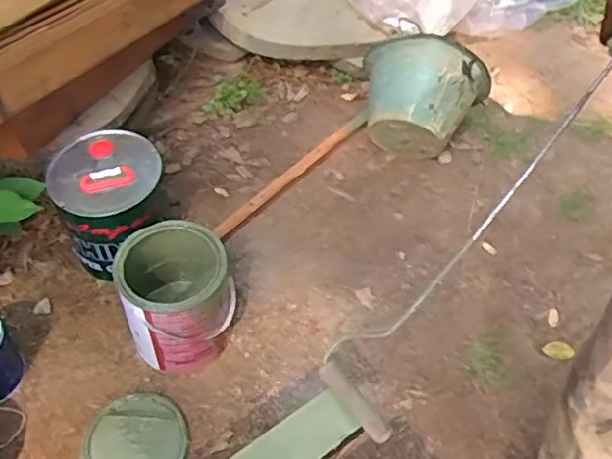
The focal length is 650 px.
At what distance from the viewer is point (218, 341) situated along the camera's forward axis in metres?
1.034

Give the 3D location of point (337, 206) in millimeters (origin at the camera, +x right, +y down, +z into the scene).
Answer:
(62, -45, 1288)

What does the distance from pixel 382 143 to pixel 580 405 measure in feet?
2.541

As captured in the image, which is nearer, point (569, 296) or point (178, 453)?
point (178, 453)

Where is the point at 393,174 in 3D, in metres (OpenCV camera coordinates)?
(0.178, -0.113, 1.343)

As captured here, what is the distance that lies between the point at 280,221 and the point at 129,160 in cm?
32.6

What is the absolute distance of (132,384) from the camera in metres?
1.045

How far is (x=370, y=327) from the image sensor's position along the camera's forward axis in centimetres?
112.3

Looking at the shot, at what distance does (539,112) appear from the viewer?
1.467 m

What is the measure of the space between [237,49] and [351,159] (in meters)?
0.371

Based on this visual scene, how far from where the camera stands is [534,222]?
1.295 metres

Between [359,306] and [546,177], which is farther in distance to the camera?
[546,177]

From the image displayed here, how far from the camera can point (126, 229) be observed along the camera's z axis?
1046 mm

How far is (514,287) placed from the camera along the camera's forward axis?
1192 millimetres

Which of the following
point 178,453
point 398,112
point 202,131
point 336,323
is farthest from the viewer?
point 202,131

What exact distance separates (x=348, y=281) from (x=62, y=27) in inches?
24.82

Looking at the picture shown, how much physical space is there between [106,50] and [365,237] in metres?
0.571

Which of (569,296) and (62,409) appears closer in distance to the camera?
(62,409)

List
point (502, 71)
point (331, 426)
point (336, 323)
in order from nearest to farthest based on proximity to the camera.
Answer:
point (331, 426)
point (336, 323)
point (502, 71)

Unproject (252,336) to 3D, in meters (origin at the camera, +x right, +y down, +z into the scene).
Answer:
(-0.091, 0.182, 1.103)

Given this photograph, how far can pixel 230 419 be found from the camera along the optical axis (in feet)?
3.325

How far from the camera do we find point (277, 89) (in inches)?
57.98

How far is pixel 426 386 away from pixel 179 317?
41.6 centimetres
